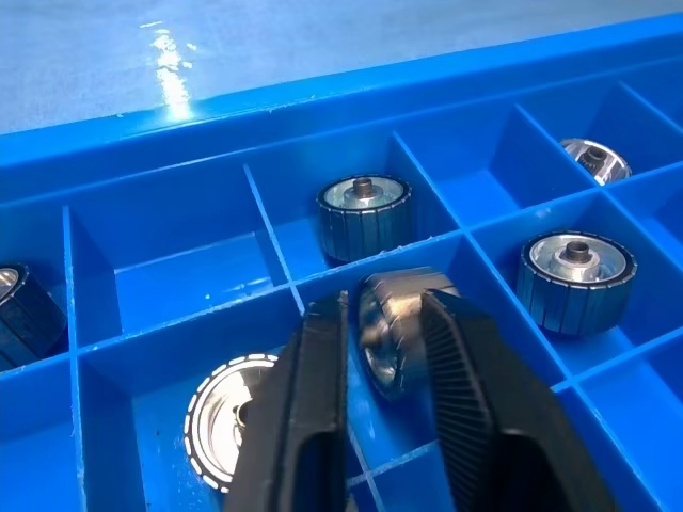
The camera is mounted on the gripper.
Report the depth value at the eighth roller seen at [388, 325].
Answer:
0.10 m.
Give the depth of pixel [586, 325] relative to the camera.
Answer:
0.13 m.
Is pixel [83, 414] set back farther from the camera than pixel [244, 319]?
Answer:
No.
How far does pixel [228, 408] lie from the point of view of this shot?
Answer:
0.11 m.
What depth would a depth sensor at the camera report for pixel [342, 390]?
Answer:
0.07 m.
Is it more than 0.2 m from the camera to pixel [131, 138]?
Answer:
No.
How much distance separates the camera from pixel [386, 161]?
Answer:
0.16 m.
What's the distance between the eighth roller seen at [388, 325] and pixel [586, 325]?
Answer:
0.07 m.
